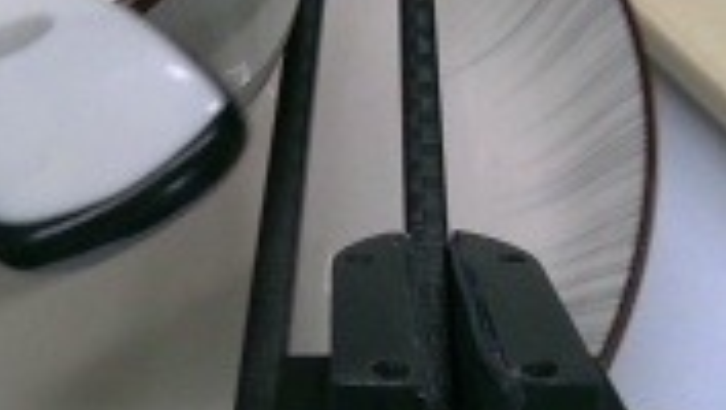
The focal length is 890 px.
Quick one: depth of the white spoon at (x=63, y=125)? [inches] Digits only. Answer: 2.1
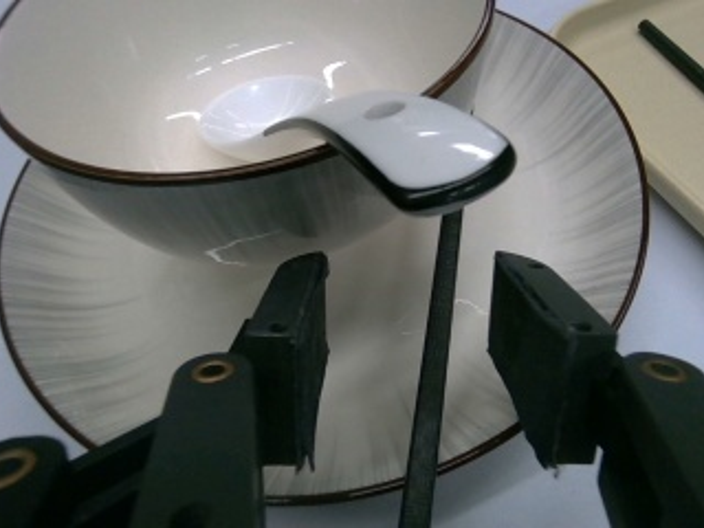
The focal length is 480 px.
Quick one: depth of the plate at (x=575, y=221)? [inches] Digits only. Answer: 5.3
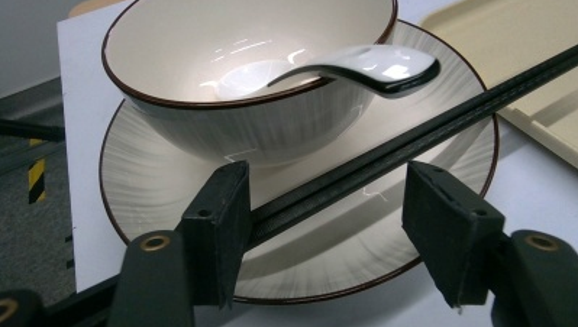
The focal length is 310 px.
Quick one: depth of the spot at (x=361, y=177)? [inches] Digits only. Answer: 4.1
